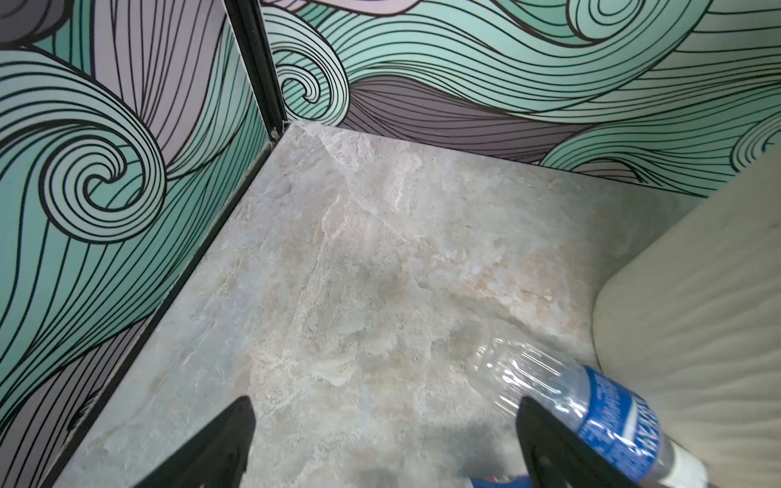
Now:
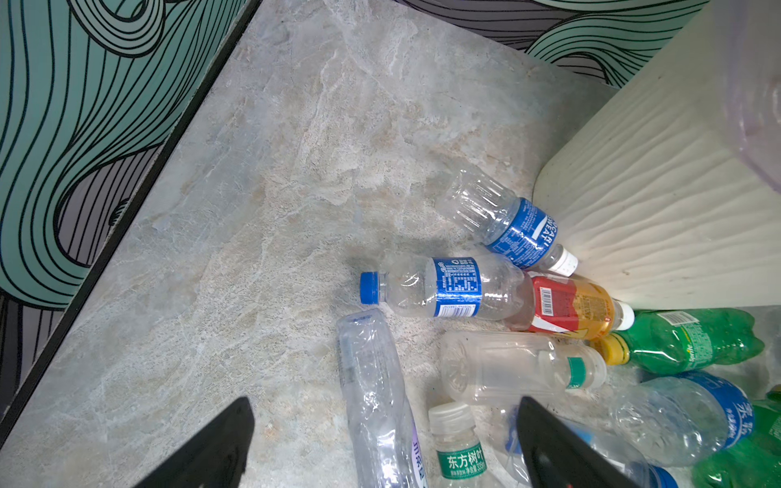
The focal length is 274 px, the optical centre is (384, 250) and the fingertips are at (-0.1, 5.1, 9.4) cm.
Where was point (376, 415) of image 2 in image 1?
out of view
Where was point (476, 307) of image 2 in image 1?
out of view
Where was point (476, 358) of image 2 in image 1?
out of view
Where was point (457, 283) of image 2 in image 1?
out of view
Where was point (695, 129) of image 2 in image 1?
out of view
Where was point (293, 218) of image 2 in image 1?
[282, 413]
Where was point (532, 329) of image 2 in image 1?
out of view
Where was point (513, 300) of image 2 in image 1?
out of view
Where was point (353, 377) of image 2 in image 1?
out of view
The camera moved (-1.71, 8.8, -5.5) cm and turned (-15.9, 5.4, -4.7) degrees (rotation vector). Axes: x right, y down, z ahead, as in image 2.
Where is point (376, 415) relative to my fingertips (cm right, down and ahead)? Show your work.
Same point in image 1: out of view, so can't triangulate
Depth by eye ≈ 23.7 cm
Right of the camera ≈ -0.7 cm
Down from the camera ≈ 13.3 cm
From the fingertips = (right, down, depth) - fingertips = (-0.7, 13.3, 23.7) - (-0.1, 5.1, 9.4) = (-0.6, 8.2, 14.3) cm
Between the fingers? no
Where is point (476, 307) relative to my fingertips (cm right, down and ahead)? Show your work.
Same point in image 1: out of view, so can't triangulate
Depth by eye ≈ 25.9 cm
Right of the camera ≈ 8.7 cm
Down from the camera ≈ 5.0 cm
From the fingertips = (right, down, depth) - fingertips = (8.7, 5.0, 25.9) - (-0.1, 5.1, 9.4) = (8.8, -0.1, 16.5) cm
Between the fingers? no
